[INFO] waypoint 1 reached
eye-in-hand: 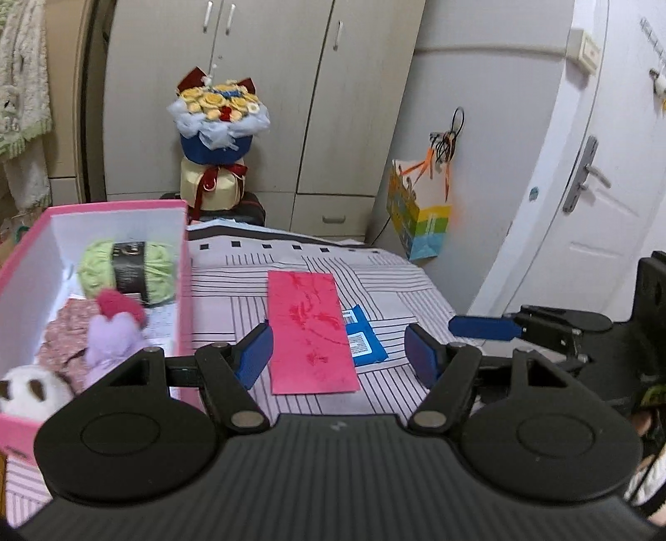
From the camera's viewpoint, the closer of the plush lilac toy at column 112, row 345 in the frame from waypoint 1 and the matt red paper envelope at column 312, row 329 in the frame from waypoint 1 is the plush lilac toy.
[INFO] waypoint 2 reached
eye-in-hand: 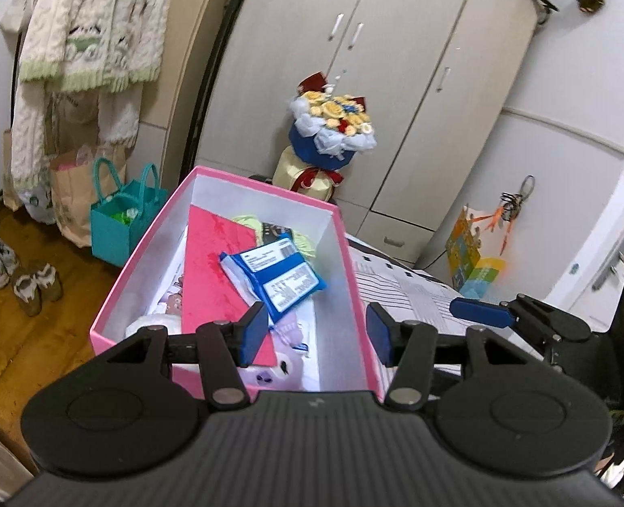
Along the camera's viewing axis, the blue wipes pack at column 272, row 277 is 30 centimeters out.
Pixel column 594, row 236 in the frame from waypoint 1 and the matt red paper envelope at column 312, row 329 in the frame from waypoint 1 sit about 96 centimeters from each other.
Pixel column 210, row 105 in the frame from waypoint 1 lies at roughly 64 centimeters from the camera.
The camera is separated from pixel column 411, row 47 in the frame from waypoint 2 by 82 centimeters.
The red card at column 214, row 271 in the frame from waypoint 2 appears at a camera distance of 28 centimeters.
